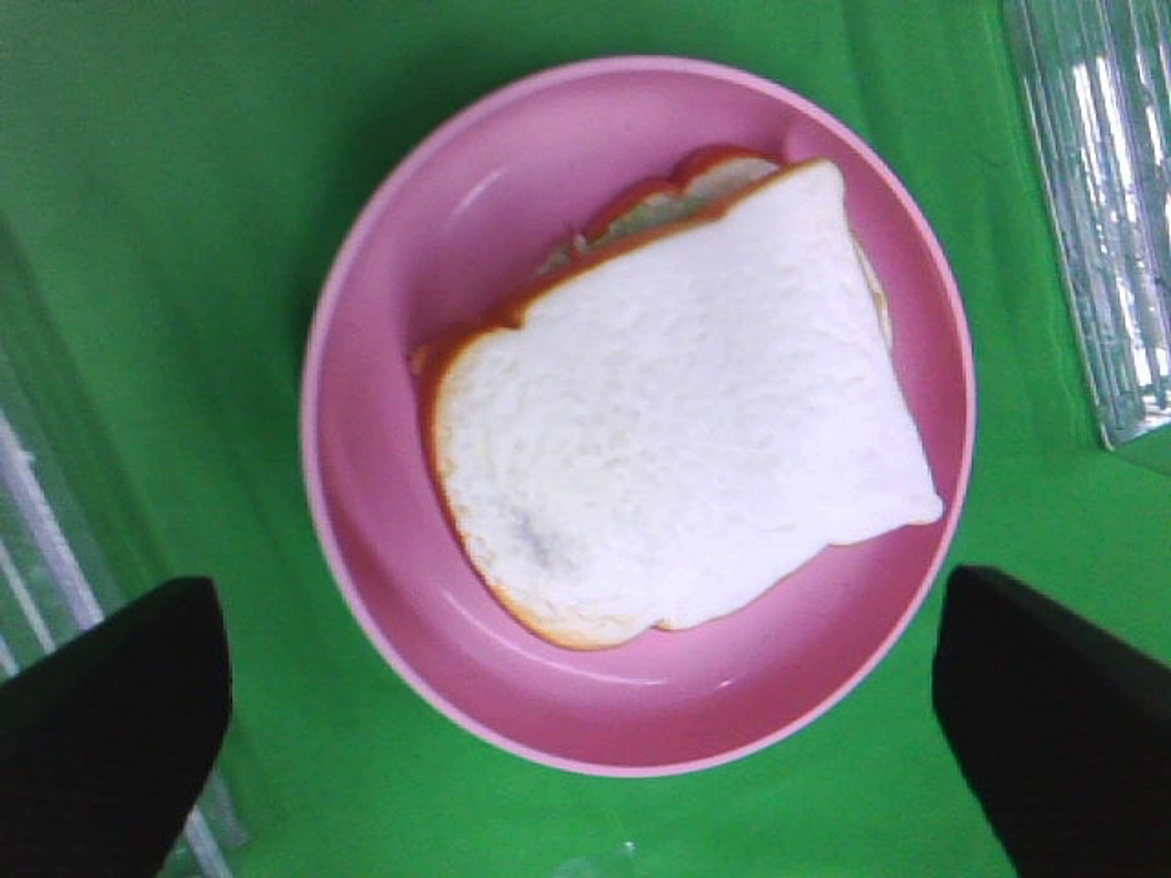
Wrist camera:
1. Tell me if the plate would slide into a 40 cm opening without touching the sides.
yes
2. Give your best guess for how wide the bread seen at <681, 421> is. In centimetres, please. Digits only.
13.2
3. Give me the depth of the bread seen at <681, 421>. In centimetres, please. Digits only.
24.6
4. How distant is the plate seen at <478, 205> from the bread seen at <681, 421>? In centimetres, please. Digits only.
8.6
